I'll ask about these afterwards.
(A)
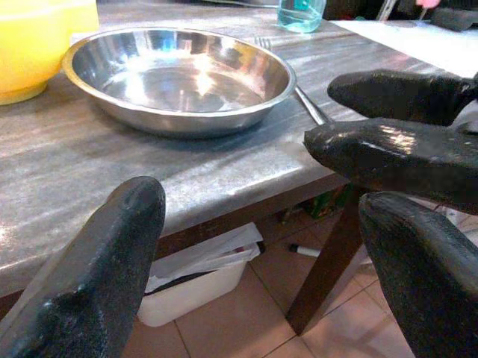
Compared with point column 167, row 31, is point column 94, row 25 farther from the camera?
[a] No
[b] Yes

[a] No

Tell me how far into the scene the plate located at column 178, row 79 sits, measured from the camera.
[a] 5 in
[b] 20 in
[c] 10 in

[c] 10 in

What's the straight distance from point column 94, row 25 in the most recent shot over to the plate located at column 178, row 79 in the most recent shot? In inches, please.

3 in.

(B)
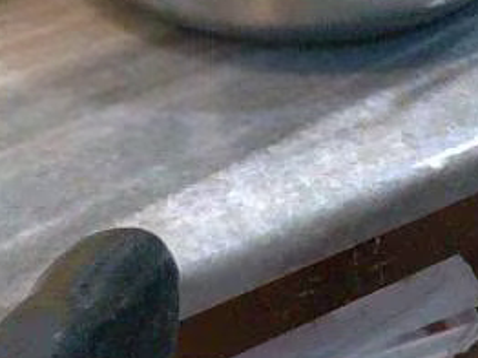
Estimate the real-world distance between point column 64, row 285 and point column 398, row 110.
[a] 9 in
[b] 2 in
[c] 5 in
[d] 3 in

[c] 5 in

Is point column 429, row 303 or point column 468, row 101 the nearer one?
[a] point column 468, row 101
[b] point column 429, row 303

[a] point column 468, row 101

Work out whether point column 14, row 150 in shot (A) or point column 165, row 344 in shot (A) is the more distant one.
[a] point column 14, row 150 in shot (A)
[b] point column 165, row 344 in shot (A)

[b] point column 165, row 344 in shot (A)

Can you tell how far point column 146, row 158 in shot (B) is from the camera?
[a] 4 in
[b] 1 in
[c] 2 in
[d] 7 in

[d] 7 in

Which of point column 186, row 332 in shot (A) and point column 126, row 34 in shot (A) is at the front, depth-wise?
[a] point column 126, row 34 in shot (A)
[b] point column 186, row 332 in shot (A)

[a] point column 126, row 34 in shot (A)

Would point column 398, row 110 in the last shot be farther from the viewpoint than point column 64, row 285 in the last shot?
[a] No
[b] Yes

[b] Yes

